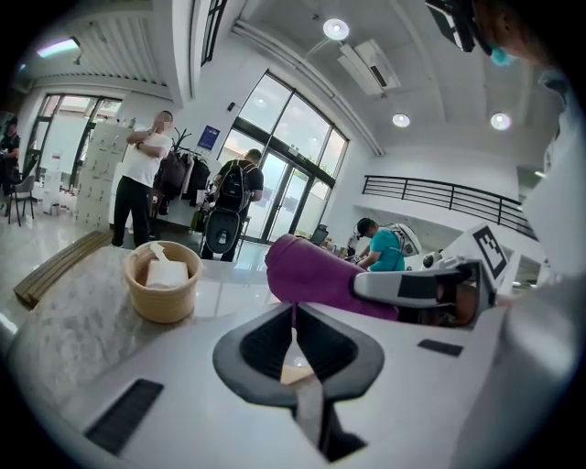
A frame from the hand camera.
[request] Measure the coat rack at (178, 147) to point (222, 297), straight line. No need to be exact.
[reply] about 2.4m
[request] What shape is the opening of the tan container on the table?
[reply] The opening of the tan container is round.
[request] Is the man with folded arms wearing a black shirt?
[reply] No, his shirt is white.
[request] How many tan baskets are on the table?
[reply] One basket
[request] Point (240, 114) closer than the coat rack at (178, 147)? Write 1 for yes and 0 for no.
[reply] 0
